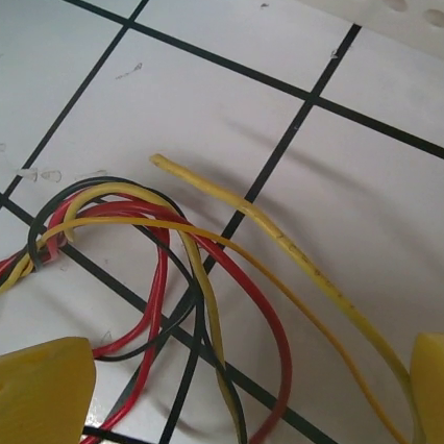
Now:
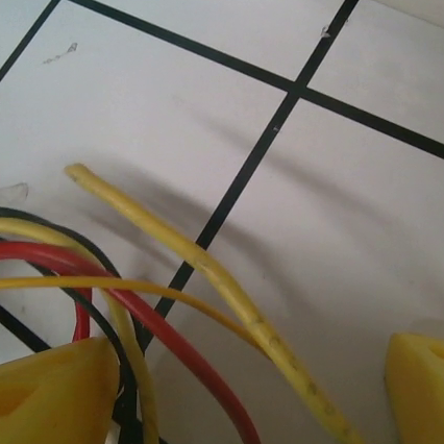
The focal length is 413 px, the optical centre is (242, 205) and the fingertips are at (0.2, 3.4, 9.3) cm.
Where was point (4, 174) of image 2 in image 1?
[88, 163]
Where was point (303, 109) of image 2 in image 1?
[317, 114]
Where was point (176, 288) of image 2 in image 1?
[226, 237]
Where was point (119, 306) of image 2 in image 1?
[192, 242]
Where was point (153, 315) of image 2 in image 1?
[215, 247]
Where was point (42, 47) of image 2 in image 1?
[114, 66]
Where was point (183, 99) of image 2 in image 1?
[225, 106]
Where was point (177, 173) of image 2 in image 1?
[224, 160]
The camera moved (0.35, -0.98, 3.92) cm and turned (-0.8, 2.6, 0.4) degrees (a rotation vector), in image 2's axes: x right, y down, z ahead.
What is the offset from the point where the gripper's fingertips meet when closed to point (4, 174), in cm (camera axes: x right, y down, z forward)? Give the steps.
Match in image 1: (88, 163)
Lens distortion: small
With the camera's turn undone = (88, 163) rotated by (0.8, -2.6, -0.4) degrees = (66, 158)
Disparity in x = 66 - 4 = 62 px
Pixels from centre = 66 - 242 = -176 px
Depth = (focal length * move right - pixels from centre * move ahead) / disparity = (413 * 0.35 - (-176) * 3.92) / 62 = (144.55 - (-689.92)) / 62 = 834.47 / 62 = 13.5 cm
Right of the camera = (x - centre x) * depth / focal length = (4 - 242) * 13.5 / 413 = -7.8 cm
Down from the camera = (y - centre y) * depth / focal length = (174 - 205) * 13.5 / 413 = -1.0 cm
From the fingertips = (right, down, depth) - fingertips = (-7.8, -1.0, 13.5) - (0.2, 3.4, 9.3) = (-8.0, -4.4, 4.2) cm
Between the fingers? no
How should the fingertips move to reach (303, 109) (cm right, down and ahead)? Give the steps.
Match in image 1: (317, 114)
Lens distortion: small
With the camera's turn undone = (317, 114) rotated by (0.8, -2.6, -0.4) degrees = (297, 108)
Disparity in x = 297 - 303 = -6 px, too small to triangulate
Depth ~ 11.7 cm
Right of the camera = (x - centre x) * depth / focal length = (303 - 242) * 11.7 / 413 = 1.7 cm
Down from the camera = (y - centre y) * depth / focal length = (109 - 205) * 11.7 / 413 = -2.7 cm
From the fingertips = (right, down, depth) - fingertips = (1.7, -2.7, 11.7) - (0.2, 3.4, 9.3) = (1.5, -6.1, 2.4) cm
Between the fingers? no
